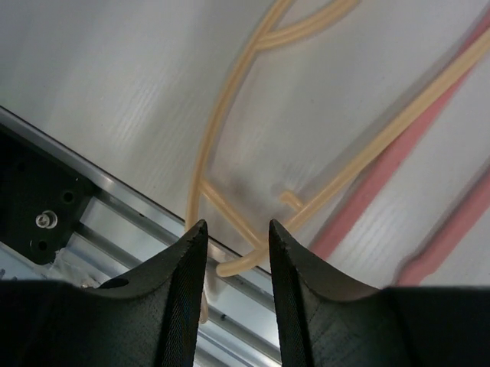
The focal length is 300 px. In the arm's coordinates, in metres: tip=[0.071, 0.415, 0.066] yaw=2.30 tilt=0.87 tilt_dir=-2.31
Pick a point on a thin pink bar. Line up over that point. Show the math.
Thin pink bar: at (390, 160)
Where the gripper would land: (248, 214)
Error right in the image ≈ 0.092 m
Error up in the image ≈ 0.037 m
Image right, in the arm's axes = (cos(yaw), sin(yaw)) = (cos(2.30), sin(2.30)) = (-0.666, 0.746)
Image up, in the arm's axes = (-sin(yaw), cos(yaw)) = (-0.746, -0.666)
Move = error right × image right + error up × image up = 0.092 × (-0.666, 0.746) + 0.037 × (-0.746, -0.666) = (-0.089, 0.044) m
Target = tip + move = (0.071, 0.415) + (-0.089, 0.044) = (-0.018, 0.459) m
Length of the move = √((-0.089)² + 0.044²) = 0.099 m
Lined up before the move (within 0.02 m)? 0.099 ≥ 0.02, so no
